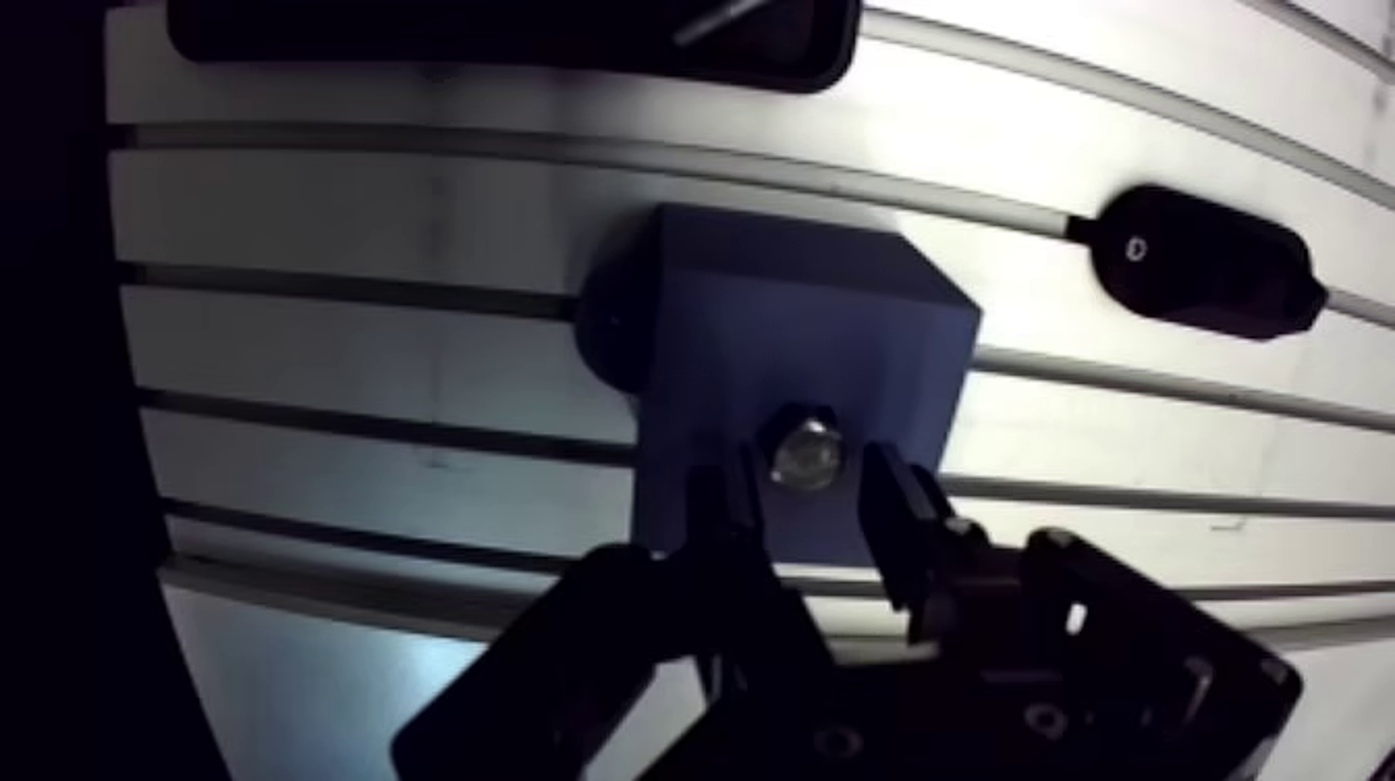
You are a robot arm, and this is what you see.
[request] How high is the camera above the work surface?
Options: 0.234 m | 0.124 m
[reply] 0.234 m
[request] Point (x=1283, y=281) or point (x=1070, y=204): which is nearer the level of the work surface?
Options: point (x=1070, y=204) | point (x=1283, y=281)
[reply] point (x=1070, y=204)
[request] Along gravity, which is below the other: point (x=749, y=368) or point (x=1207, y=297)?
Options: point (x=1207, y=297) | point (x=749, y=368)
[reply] point (x=1207, y=297)
